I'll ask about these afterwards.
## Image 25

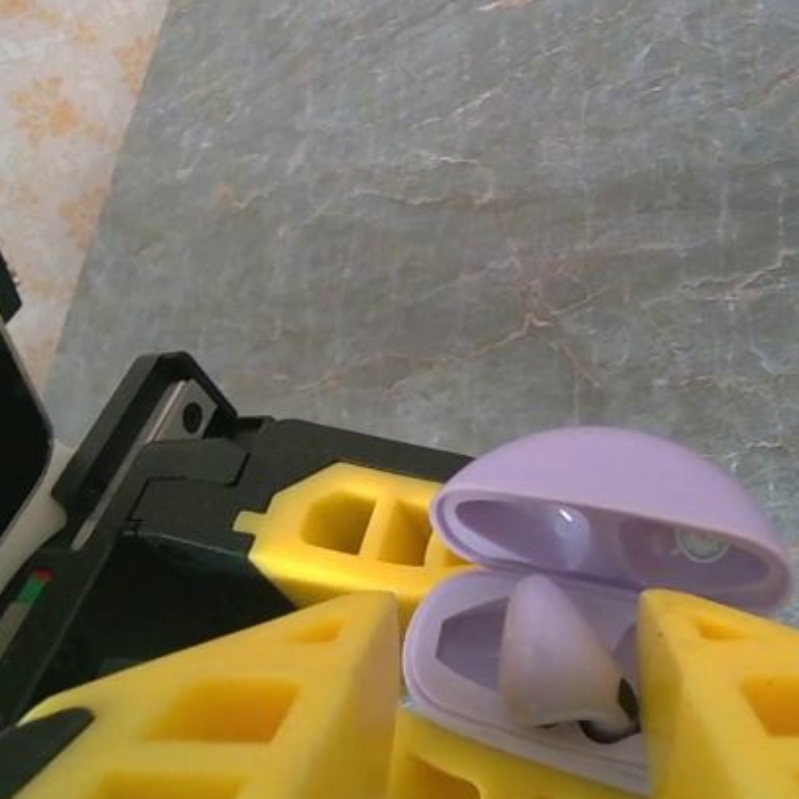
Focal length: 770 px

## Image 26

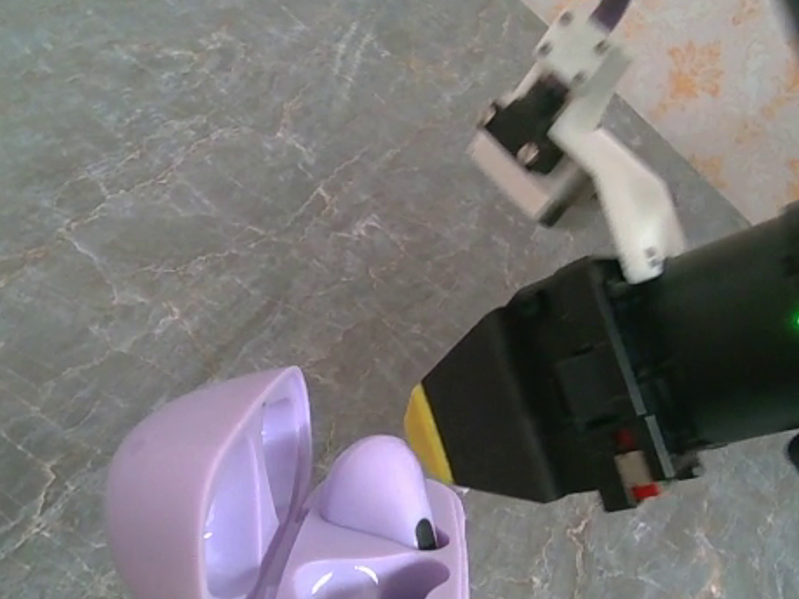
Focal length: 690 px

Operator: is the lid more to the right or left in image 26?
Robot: left
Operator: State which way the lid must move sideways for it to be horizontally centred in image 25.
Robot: left
